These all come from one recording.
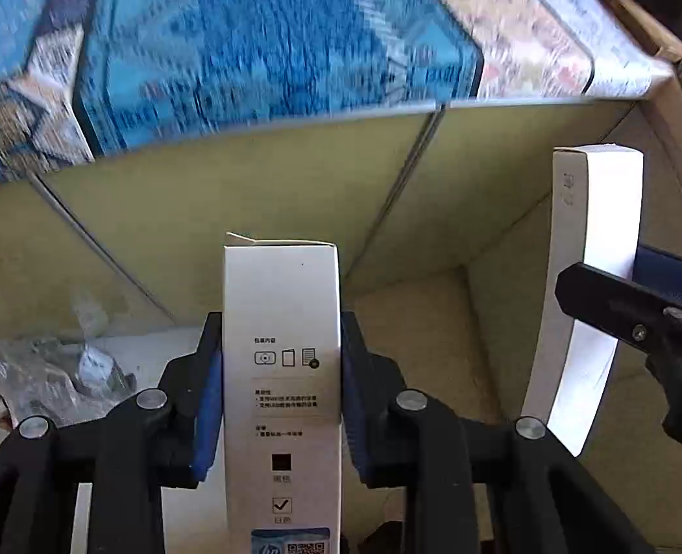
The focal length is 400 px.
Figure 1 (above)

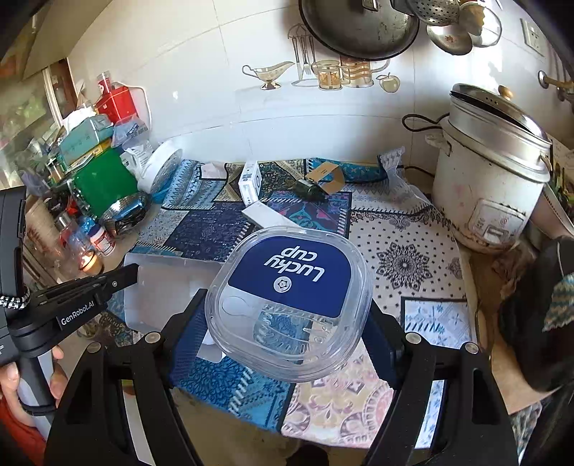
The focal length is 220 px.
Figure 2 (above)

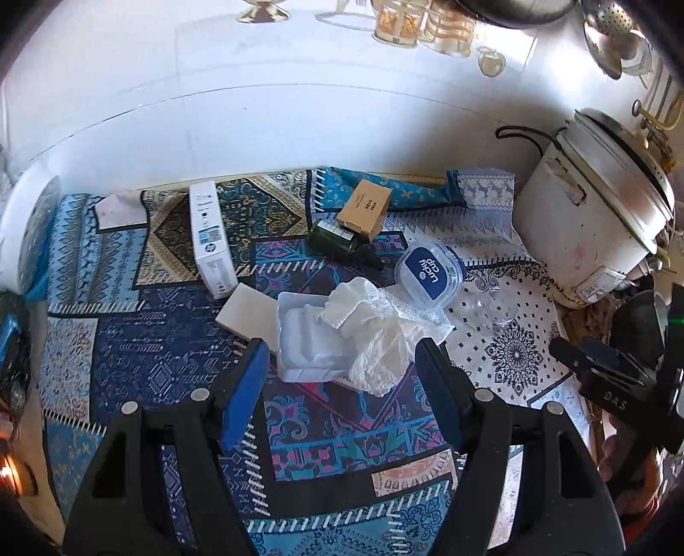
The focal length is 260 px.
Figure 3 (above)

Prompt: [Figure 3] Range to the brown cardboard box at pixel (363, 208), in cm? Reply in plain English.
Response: The range from the camera to the brown cardboard box at pixel (363, 208) is 28.5 centimeters.

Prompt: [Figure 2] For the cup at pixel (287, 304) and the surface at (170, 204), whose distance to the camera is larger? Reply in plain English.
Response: Between the cup at pixel (287, 304) and the surface at (170, 204), the one lying at greater depth is the surface at (170, 204).

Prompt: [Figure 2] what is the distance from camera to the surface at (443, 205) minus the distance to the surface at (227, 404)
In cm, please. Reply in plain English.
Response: Seen from the camera, the surface at (443, 205) lies further off than the surface at (227, 404) by about 10.5 centimeters.

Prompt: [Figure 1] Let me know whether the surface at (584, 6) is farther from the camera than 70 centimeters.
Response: Nope.

